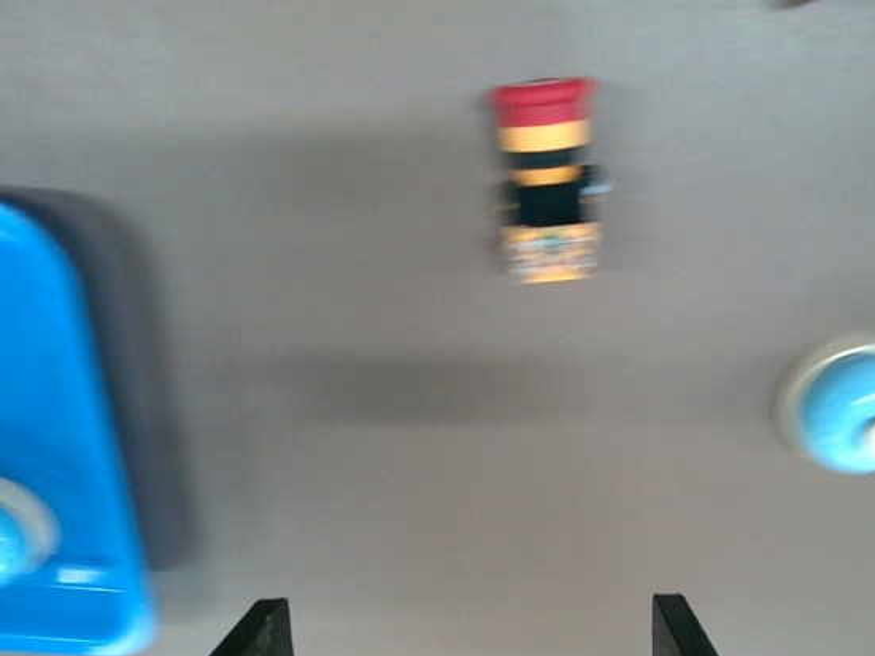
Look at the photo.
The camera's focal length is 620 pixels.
1. Find the gripper-frame vertical offset from the pointing axis to the red push button.
It's 0.130 metres up.
2. Find the gripper-frame vertical offset from the pointing axis to the blue bell.
It's 0.039 metres up.
3. Relative to the TCP, is the red push button off to the right? Write 1 for yes and 0 for no.
1
4. Tell me the along-axis distance from the gripper's tips to the blue bell.
0.110 metres more.
5. Given the gripper's current pointing direction, how far ahead of the fingertips is the red push button?
Still 0.091 metres.
